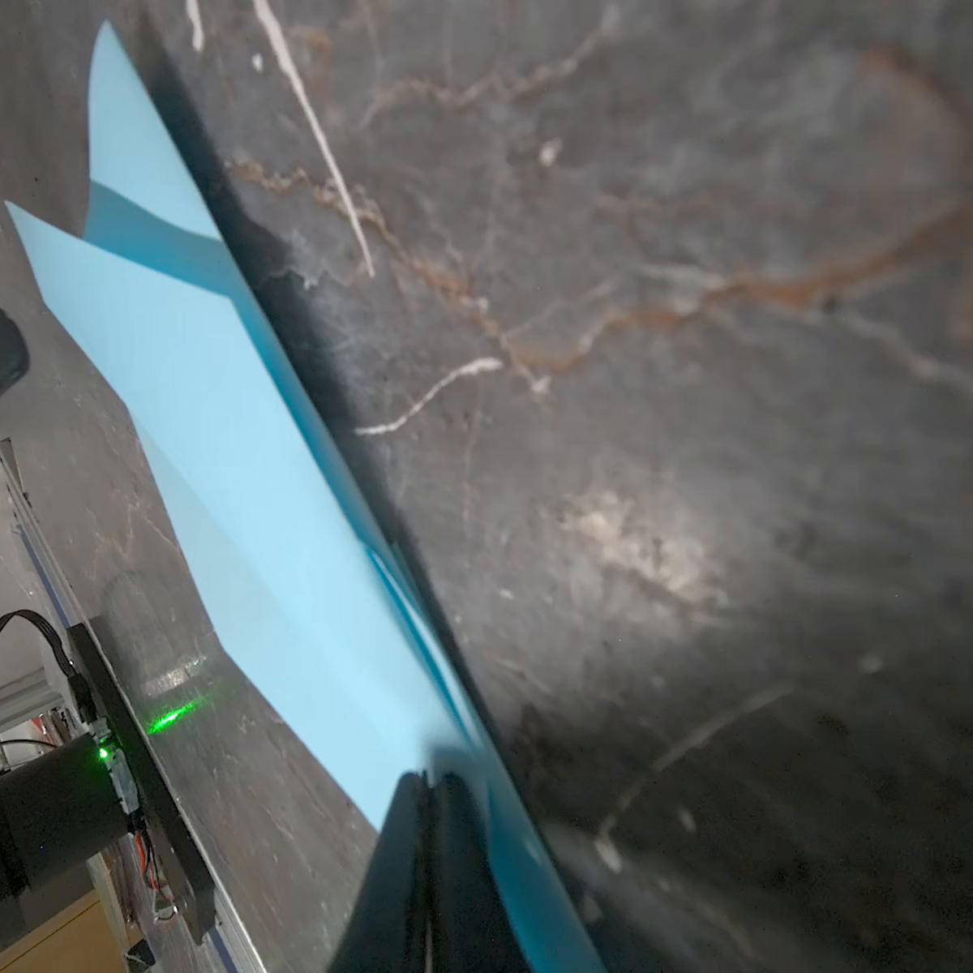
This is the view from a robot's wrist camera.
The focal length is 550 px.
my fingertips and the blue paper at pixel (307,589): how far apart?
It's 0.042 meters.
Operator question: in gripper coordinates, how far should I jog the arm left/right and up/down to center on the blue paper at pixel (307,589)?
Move the gripper 0.024 meters left and 0.022 meters up.
